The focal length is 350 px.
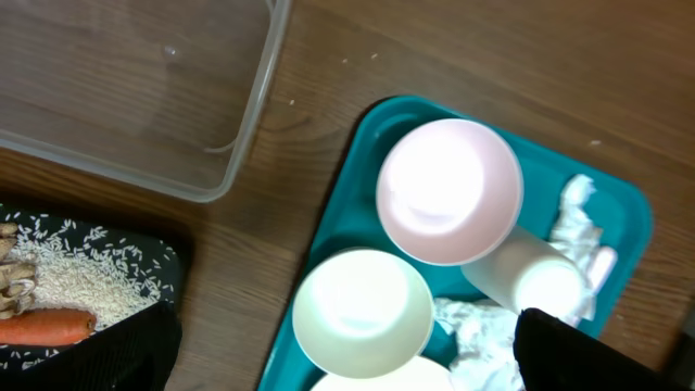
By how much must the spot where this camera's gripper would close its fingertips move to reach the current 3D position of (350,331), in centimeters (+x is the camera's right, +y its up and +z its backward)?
(0.2, -9.6, -24.2)

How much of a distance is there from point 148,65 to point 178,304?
0.217 meters

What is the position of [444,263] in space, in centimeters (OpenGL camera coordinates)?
(7.9, -5.6, -29.3)

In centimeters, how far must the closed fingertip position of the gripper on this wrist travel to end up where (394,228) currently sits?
20.9

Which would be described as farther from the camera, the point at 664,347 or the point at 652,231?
the point at 664,347

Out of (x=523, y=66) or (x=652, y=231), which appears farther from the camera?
(x=652, y=231)

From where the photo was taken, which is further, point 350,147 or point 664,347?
point 664,347

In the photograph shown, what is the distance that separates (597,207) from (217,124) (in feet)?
1.211

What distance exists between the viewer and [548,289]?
0.862ft

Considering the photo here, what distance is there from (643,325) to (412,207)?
295 millimetres

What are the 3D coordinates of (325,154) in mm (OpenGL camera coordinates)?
(-22, 38, -321)

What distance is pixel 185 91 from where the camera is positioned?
0.994 ft

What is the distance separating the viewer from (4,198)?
0.307 m

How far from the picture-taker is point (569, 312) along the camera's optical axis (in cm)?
26.8

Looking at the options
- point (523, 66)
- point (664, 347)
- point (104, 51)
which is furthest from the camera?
point (664, 347)

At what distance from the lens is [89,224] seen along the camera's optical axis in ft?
1.026

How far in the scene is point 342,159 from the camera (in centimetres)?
32.3

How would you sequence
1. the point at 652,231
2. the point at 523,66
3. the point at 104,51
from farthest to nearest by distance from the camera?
the point at 652,231
the point at 523,66
the point at 104,51

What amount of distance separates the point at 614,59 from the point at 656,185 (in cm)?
13.4

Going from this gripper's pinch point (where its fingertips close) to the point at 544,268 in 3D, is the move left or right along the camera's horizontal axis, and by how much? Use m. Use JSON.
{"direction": "right", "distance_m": 0.145}

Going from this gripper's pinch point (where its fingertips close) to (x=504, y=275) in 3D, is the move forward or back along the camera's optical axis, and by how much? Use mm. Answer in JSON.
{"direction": "forward", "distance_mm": 181}

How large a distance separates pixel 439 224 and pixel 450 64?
145mm

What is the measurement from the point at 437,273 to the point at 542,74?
21.0cm

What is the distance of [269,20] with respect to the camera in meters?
0.299

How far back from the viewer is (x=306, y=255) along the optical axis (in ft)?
1.105

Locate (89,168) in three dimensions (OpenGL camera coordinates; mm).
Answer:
(-228, 24, -307)

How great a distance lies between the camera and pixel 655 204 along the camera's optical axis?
354 millimetres
